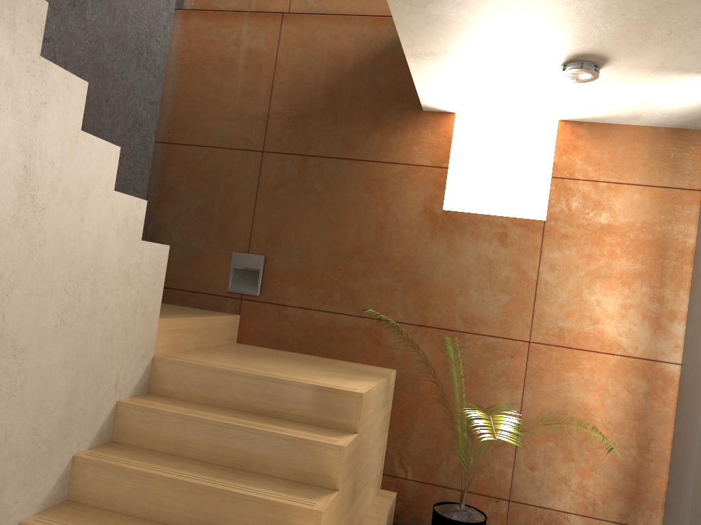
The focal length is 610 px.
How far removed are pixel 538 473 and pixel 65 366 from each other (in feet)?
8.43

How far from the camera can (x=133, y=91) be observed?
3839 mm

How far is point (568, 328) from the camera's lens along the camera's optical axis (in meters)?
3.48

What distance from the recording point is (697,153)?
339 cm

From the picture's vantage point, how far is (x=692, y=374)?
3.13 metres

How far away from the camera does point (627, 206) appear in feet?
11.3

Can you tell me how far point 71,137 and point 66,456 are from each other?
1.24m

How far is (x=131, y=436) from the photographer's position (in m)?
2.66

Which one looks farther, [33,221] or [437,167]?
[437,167]

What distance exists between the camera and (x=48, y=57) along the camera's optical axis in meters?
3.12

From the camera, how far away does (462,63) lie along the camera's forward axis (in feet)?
9.60

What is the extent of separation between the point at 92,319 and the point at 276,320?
60.2 inches

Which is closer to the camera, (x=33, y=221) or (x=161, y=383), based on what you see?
(x=33, y=221)

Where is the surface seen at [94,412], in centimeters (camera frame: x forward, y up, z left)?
(254, -63, 107)

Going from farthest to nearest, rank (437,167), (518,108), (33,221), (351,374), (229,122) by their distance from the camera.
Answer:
(229,122) > (437,167) > (518,108) > (351,374) > (33,221)

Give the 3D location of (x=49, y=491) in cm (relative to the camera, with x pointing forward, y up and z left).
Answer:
(233, -88, 115)

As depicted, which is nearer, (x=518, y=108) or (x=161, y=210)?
(x=518, y=108)

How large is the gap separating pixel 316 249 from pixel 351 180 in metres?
0.48

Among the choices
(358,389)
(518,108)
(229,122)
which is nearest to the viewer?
(358,389)

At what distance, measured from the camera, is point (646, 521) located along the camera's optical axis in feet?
10.9

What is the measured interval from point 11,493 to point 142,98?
262cm

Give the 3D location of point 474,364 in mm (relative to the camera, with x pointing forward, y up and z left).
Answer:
(3578, -603, -728)

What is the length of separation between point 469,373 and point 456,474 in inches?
23.4
